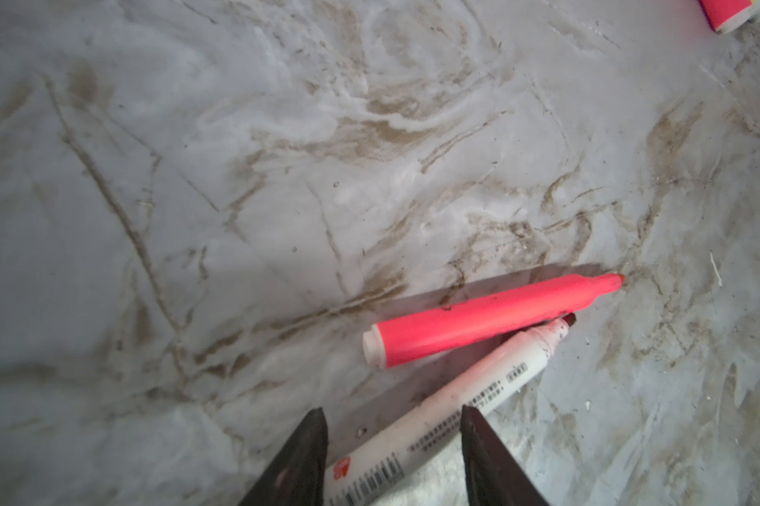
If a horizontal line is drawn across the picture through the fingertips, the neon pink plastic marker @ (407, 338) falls above it.
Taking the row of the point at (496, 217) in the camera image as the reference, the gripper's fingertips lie below it.
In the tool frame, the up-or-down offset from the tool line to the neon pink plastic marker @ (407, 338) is 2.0 cm up.
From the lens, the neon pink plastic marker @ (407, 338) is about 10.2 cm away.
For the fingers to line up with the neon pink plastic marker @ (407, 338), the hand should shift 0.5 cm right.
